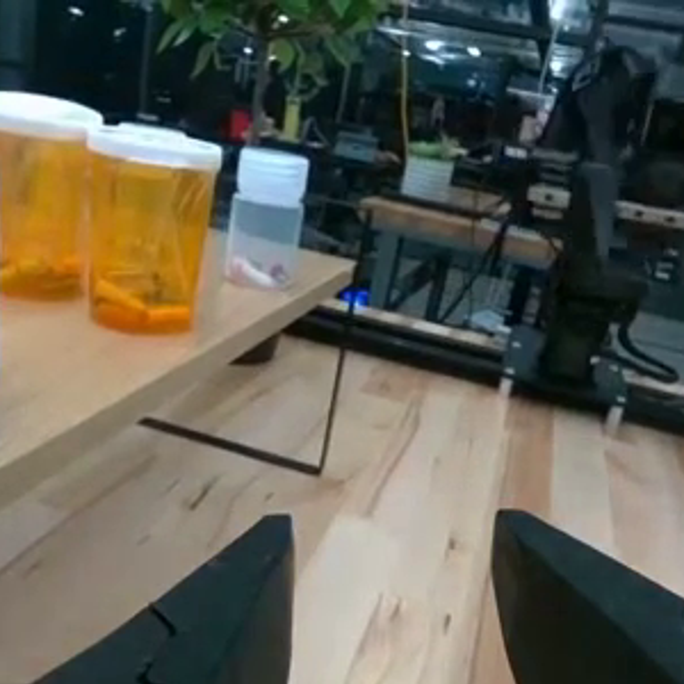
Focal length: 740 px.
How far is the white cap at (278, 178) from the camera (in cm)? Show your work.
True size ≈ 3.4 cm
Edges: (237, 171), (306, 183)
Size in the image = sqrt((306 - 237)^2 + (183 - 171)^2) = 70 px
Distance from the camera = focal length * true size / size in the image = 740 * 3.4 / 70 = 35.9 cm
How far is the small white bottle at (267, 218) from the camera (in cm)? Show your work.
True size ≈ 3.6 cm
Edges: (230, 214), (303, 222)
Size in the image = sqrt((303 - 230)^2 + (222 - 214)^2) = 73 px
Distance from the camera = focal length * true size / size in the image = 740 * 3.6 / 73 = 36.5 cm
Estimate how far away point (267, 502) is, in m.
0.464
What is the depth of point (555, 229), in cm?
53.6
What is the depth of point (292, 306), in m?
0.351
